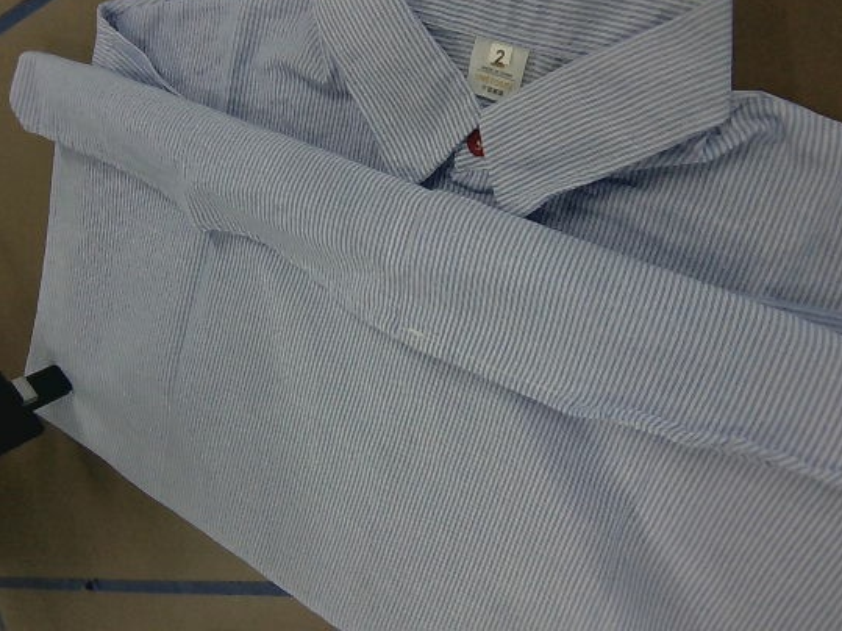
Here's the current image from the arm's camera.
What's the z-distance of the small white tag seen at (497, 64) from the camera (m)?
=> ~0.31 m
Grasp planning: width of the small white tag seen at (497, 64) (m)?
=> ~0.02 m
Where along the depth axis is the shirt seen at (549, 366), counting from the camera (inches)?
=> ~12 in
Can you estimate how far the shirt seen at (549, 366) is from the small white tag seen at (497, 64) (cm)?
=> ~13 cm
